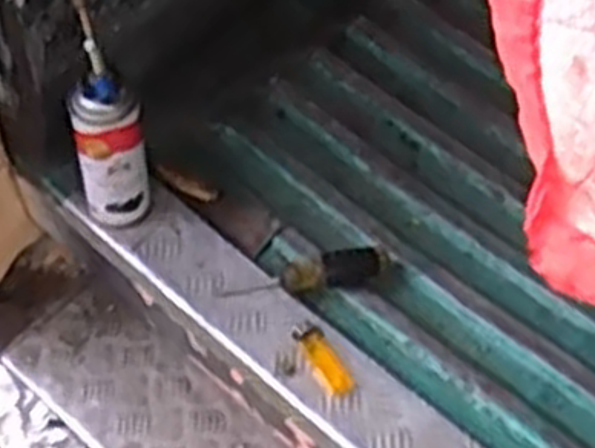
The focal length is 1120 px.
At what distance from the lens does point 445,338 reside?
108.5 cm

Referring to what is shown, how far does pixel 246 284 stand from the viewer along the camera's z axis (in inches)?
43.18

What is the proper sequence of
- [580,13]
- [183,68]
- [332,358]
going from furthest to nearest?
[183,68] > [332,358] > [580,13]

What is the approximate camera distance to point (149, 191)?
1124 mm

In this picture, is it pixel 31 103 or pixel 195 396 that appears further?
pixel 195 396

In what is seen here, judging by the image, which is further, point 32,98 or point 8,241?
point 8,241

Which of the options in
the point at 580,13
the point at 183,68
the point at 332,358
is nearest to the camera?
the point at 580,13

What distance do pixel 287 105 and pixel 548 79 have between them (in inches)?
31.58

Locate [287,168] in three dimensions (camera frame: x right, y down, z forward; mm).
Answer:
(-11, -59, 1189)

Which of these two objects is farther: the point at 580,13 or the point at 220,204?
the point at 220,204

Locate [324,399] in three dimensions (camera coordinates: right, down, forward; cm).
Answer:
(2.4, 15.7, 102.9)

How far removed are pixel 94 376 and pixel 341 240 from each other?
14.07 inches

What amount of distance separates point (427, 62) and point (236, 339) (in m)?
0.386

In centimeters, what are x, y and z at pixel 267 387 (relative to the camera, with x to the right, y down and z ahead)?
(-2.8, 15.2, 106.6)

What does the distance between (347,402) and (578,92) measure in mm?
638

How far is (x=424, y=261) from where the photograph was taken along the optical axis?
1132mm

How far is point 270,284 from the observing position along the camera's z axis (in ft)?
3.591

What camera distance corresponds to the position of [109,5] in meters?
1.090

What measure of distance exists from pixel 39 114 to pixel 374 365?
40.8 centimetres

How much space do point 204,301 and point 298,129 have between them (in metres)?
0.237

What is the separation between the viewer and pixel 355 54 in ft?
4.162

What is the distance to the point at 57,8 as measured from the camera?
3.352 feet

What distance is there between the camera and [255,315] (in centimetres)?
108.0
